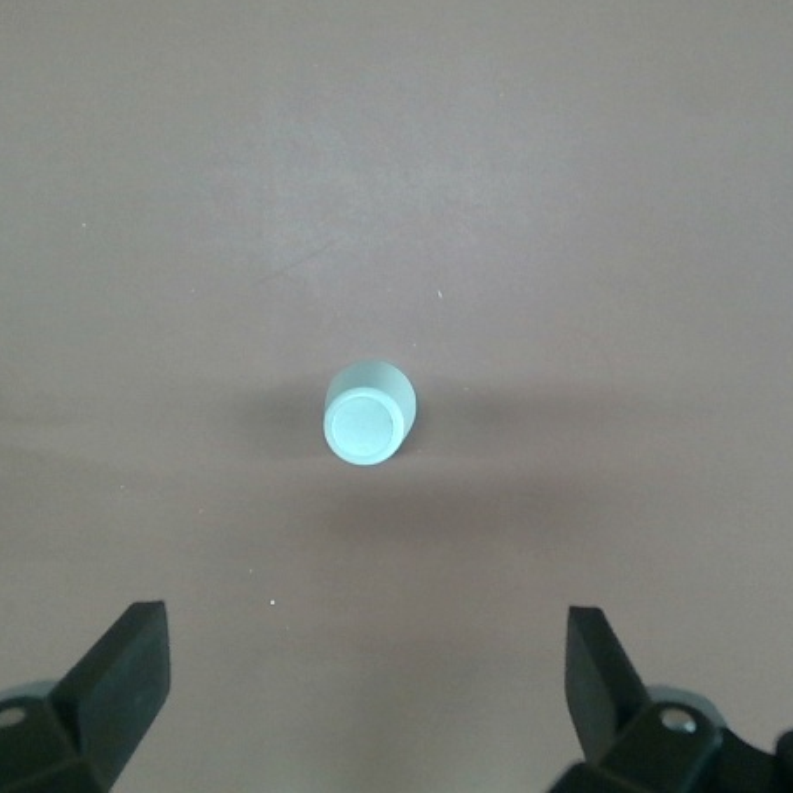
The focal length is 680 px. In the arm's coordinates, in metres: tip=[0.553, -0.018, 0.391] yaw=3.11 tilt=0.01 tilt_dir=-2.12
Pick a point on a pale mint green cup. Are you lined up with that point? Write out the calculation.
Pale mint green cup: at (367, 413)
Going straight down, the gripper lands at: (398, 413)
Gap right in the picture ≈ -0.021 m
Gap up in the picture ≈ 0.001 m
Picture right, in the arm's axes = (cos(yaw), sin(yaw)) = (cos(3.11), sin(3.11)) = (-1.000, 0.032)
Picture up, in the arm's axes = (-sin(yaw), cos(yaw)) = (-0.032, -1.000)
Move = gap right · picture right + gap up · picture up = -0.021 · (-1.000, 0.032) + 0.001 · (-0.032, -1.000) = (0.021, -0.002) m
Goal = tip + move = (0.553, -0.018) + (0.021, -0.002) = (0.574, -0.020) m
Distance to move = √(0.021² + (-0.002)²) = 0.021 m
Lined up (within 0.02 m)? 0.021 ≥ 0.02, so no
